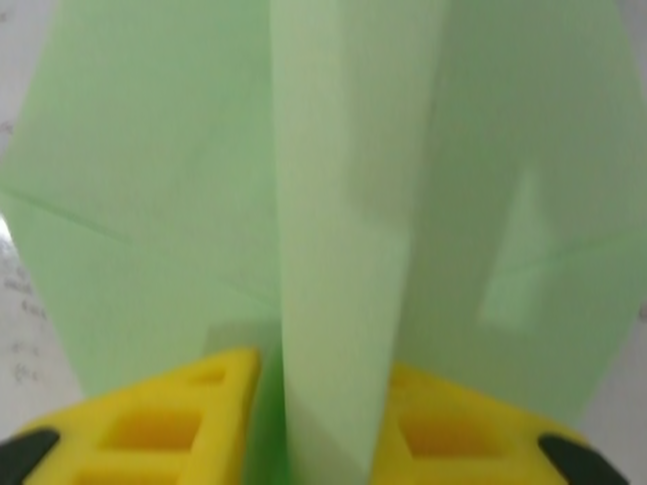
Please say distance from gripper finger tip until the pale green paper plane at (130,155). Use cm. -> 4.8
